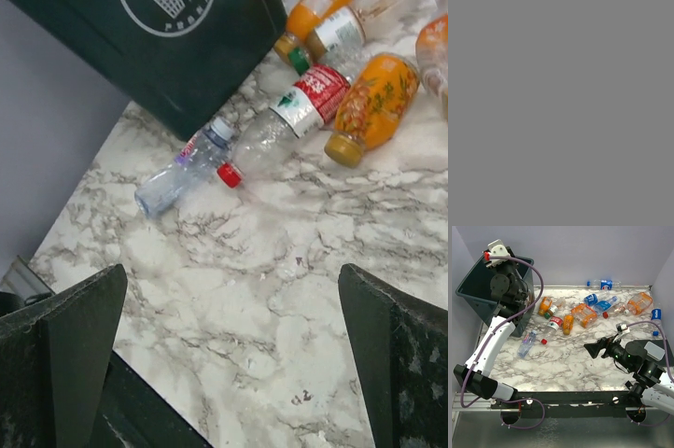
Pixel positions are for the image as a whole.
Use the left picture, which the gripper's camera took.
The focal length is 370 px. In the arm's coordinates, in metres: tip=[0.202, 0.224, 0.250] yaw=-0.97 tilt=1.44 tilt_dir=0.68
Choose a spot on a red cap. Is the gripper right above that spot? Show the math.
Red cap: at (230, 175)
Spot straight below the gripper: (370, 366)
Gap right in the picture: about -0.119 m
Gap up in the picture: about 0.230 m
Picture right, in the arm's axes = (cos(yaw), sin(yaw)) = (cos(-0.97), sin(-0.97)) = (0.565, -0.825)
Picture up, in the arm's axes = (-sin(yaw), cos(yaw)) = (0.825, 0.565)
Move = gap right * picture right + gap up * picture up = -0.119 * (0.565, -0.825) + 0.230 * (0.825, 0.565) = (0.123, 0.228) m
Goal = tip + move = (0.202, 0.224) + (0.123, 0.228) = (0.325, 0.452) m
Length of the move = sqrt(0.123^2 + 0.228^2) = 0.259 m
Lined up (within 0.02 m)? 0.259 >= 0.02, so no
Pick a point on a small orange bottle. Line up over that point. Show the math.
Small orange bottle: at (372, 106)
Spot straight below the gripper: (370, 366)
Gap right in the picture: about 0.061 m
Gap up in the picture: about 0.237 m
Picture right, in the arm's axes = (cos(yaw), sin(yaw)) = (cos(-0.97), sin(-0.97)) = (0.565, -0.825)
Picture up, in the arm's axes = (-sin(yaw), cos(yaw)) = (0.825, 0.565)
Move = gap right * picture right + gap up * picture up = 0.061 * (0.565, -0.825) + 0.237 * (0.825, 0.565) = (0.230, 0.084) m
Goal = tip + move = (0.202, 0.224) + (0.230, 0.084) = (0.432, 0.308) m
Length of the move = sqrt(0.230^2 + 0.084^2) = 0.245 m
Lined up before moving (within 0.02 m)? 0.245 >= 0.02, so no
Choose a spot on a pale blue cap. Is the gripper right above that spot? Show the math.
Pale blue cap: at (221, 129)
Spot straight below the gripper: (370, 366)
Gap right in the picture: about -0.133 m
Gap up in the picture: about 0.314 m
Picture right, in the arm's axes = (cos(yaw), sin(yaw)) = (cos(-0.97), sin(-0.97)) = (0.565, -0.825)
Picture up, in the arm's axes = (-sin(yaw), cos(yaw)) = (0.825, 0.565)
Move = gap right * picture right + gap up * picture up = -0.133 * (0.565, -0.825) + 0.314 * (0.825, 0.565) = (0.184, 0.287) m
Goal = tip + move = (0.202, 0.224) + (0.184, 0.287) = (0.386, 0.511) m
Length of the move = sqrt(0.184^2 + 0.287^2) = 0.341 m
Lined up (within 0.02 m)? 0.341 >= 0.02, so no
